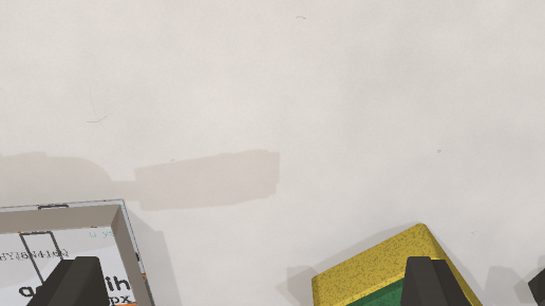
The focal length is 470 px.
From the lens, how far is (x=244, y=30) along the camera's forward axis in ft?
0.57

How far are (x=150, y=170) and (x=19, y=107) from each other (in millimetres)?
56

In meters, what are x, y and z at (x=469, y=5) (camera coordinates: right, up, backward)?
(0.072, 0.054, -0.168)

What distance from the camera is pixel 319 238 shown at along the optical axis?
0.747 ft

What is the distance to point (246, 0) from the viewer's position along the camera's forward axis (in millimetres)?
167

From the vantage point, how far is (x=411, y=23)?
0.17 meters

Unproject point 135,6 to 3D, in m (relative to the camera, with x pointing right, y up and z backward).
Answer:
(-0.049, 0.052, -0.169)

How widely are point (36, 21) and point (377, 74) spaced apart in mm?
127

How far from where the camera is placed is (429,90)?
0.19 m

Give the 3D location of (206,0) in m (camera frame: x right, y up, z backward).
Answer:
(-0.023, 0.054, -0.167)

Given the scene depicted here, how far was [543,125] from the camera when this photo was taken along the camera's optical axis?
0.19 meters

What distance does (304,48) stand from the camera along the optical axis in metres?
0.18

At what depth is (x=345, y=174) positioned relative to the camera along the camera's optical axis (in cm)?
20.8

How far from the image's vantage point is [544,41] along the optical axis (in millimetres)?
175
